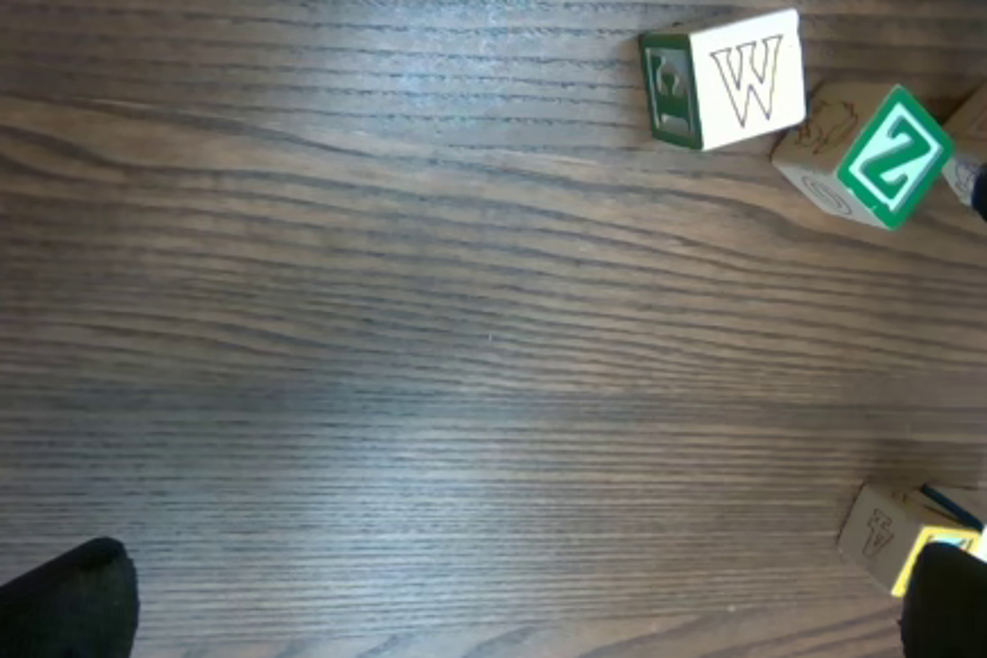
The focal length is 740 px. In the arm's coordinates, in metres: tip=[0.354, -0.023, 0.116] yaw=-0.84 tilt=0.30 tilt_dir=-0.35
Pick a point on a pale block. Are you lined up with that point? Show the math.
Pale block: pixel (725, 68)
Spot straight below the gripper: (390, 308)
Gap right in the picture ≈ 0.082 m
Gap up in the picture ≈ 0.066 m
Picture right, in the arm's axes = (cos(yaw), sin(yaw)) = (cos(-0.84), sin(-0.84)) = (0.667, -0.745)
Picture up, in the arm's axes = (-sin(yaw), cos(yaw)) = (0.745, 0.667)
Move = gap right × picture right + gap up × picture up = 0.082 × (0.667, -0.745) + 0.066 × (0.745, 0.667) = (0.104, -0.017) m
Goal = tip + move = (0.354, -0.023) + (0.104, -0.017) = (0.458, -0.040) m
Distance to move = √(0.104² + (-0.017)²) = 0.105 m
Lined up (within 0.02 m)? 0.105 ≥ 0.02, so no
